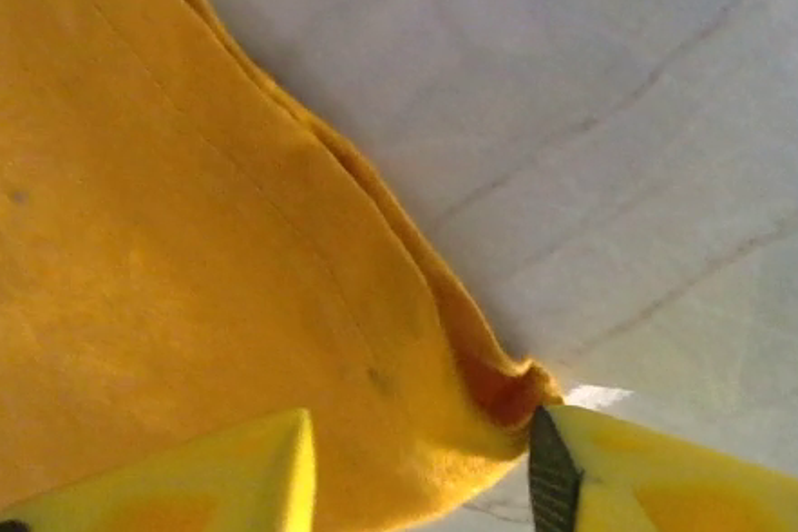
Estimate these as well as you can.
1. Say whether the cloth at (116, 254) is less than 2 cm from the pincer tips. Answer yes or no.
no
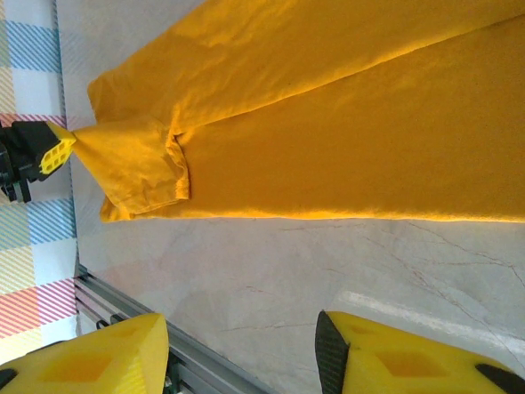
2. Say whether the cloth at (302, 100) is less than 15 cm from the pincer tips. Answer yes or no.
no
